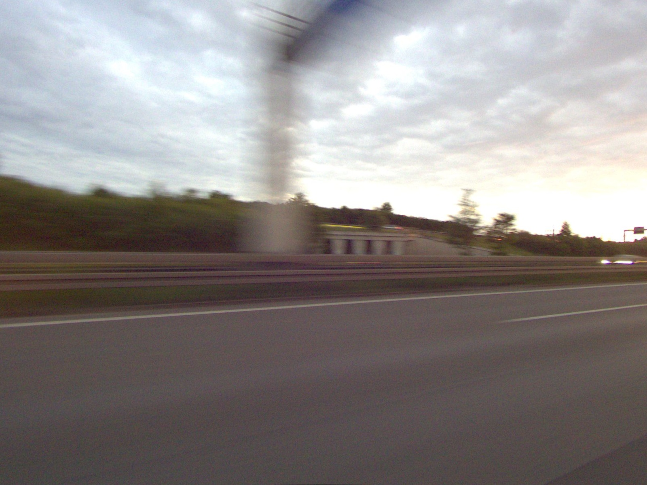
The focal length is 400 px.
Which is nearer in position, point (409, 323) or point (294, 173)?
point (409, 323)

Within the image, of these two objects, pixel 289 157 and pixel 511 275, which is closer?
pixel 289 157

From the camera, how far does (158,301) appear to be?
906 centimetres

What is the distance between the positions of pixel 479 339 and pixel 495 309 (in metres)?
3.73

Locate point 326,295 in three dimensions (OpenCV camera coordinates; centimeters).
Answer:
(8, 143, 1116)

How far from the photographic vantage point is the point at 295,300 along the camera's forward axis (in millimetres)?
10556

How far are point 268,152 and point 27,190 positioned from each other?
33.4 m

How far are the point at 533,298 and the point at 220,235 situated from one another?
3176 cm

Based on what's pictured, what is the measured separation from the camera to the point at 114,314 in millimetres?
8103

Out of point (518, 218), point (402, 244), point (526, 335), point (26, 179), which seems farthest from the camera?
point (402, 244)

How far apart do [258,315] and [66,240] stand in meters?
31.4

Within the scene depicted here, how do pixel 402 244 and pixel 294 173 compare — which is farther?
pixel 402 244

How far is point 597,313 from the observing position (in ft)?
31.6

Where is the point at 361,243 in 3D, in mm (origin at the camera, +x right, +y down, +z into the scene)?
(6069, 216, 63093)

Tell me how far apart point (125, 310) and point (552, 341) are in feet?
27.1

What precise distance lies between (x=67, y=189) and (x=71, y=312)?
3790 centimetres

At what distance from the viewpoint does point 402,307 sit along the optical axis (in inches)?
390

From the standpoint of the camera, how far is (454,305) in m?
10.4

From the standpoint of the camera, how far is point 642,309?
10501 millimetres

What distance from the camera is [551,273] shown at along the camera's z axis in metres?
18.0

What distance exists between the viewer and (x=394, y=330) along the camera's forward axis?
7.17 m

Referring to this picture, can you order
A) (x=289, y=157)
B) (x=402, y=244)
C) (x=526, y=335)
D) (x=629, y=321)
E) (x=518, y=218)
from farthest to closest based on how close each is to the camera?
1. (x=402, y=244)
2. (x=518, y=218)
3. (x=289, y=157)
4. (x=629, y=321)
5. (x=526, y=335)

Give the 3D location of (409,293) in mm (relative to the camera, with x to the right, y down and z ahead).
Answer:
(2733, 1577, 12727)
